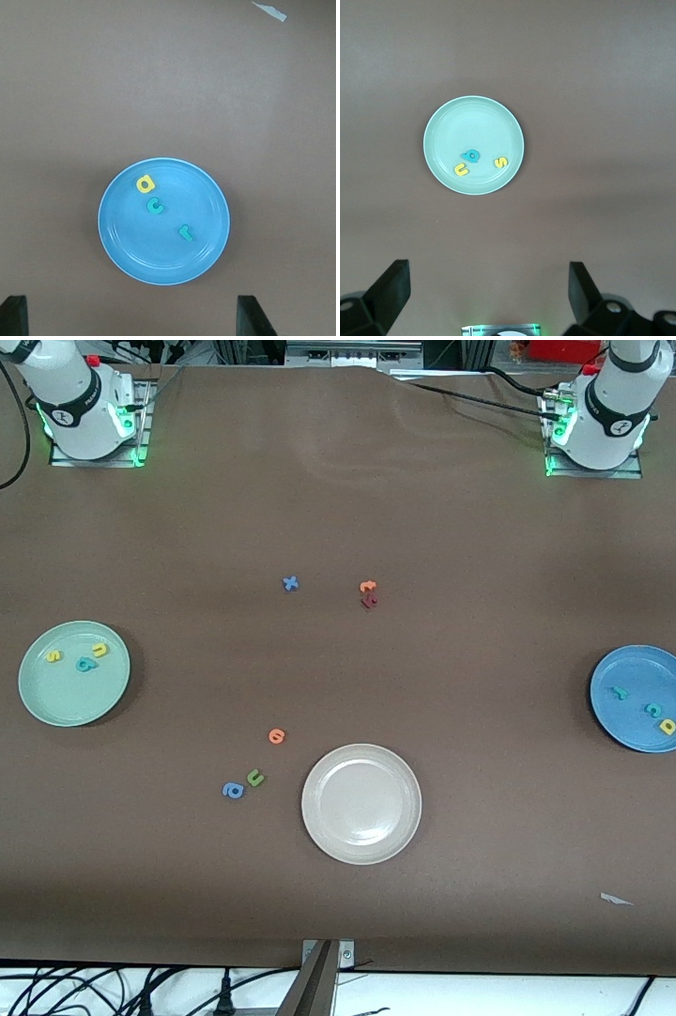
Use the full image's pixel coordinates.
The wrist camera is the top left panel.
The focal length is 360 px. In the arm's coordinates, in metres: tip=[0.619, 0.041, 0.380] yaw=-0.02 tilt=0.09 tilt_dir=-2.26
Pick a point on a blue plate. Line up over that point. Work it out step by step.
Blue plate: pixel (136, 247)
Where the gripper would land: (162, 171)
Gap right in the picture ≈ -0.044 m
Gap up in the picture ≈ -0.122 m
Picture right, in the arm's axes = (cos(yaw), sin(yaw)) = (cos(-0.02), sin(-0.02)) = (1.000, -0.020)
Picture up, in the arm's axes = (-sin(yaw), cos(yaw)) = (0.020, 1.000)
Move = gap right × picture right + gap up × picture up = -0.044 × (1.000, -0.020) + (-0.122) × (0.020, 1.000) = (-0.046, -0.121) m
New position = tip + move = (0.619, 0.041) + (-0.046, -0.121) = (0.573, -0.080) m
Distance to move = √((-0.046)² + (-0.121)²) = 0.129 m
Already lined up (within 0.02 m)? 0.129 ≥ 0.02, so no
